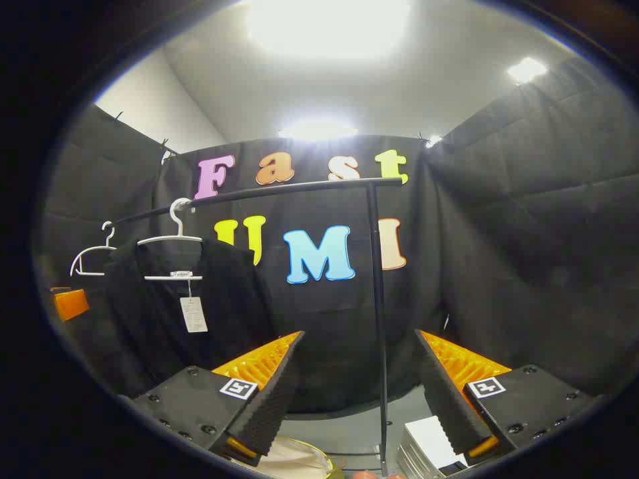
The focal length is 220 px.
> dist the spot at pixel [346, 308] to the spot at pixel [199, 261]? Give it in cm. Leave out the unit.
80.7
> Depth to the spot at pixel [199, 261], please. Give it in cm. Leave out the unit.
43.6
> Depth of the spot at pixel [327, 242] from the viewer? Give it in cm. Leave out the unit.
110.7
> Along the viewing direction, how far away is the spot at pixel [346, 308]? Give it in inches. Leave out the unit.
40.8
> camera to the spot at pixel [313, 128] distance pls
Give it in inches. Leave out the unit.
105.3
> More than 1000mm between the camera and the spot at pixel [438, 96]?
yes
